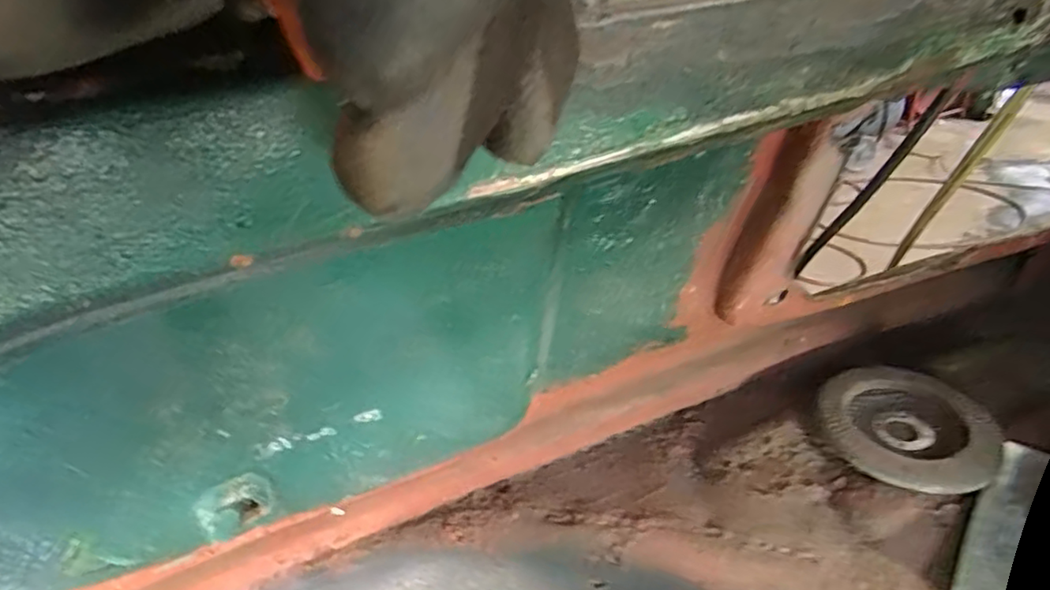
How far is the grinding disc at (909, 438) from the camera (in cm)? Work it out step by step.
Edge pixels: (816, 398), (1001, 461)
True span ≈ 10.4 cm
Span in pixels = √((1001 − 816)² + (461 − 398)²) = 195 px
Focal length ≈ 620 px
Depth = focal length × true span ÷ span in pixels = 620 × 10.4 ÷ 195 = 33.1 cm
